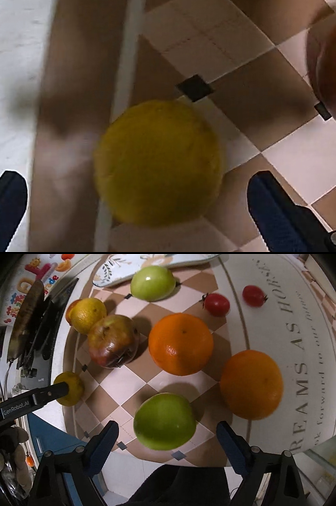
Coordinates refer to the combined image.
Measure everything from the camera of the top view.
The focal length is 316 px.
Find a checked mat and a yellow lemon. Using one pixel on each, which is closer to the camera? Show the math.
Checked mat: at (185, 24), depth ~ 14.7 cm
Yellow lemon: at (158, 162), depth ~ 11.1 cm
Depths: 11.1 < 14.7
Closer to the camera: yellow lemon
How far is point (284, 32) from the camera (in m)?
0.146
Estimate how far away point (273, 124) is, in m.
0.145
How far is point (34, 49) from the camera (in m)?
0.148
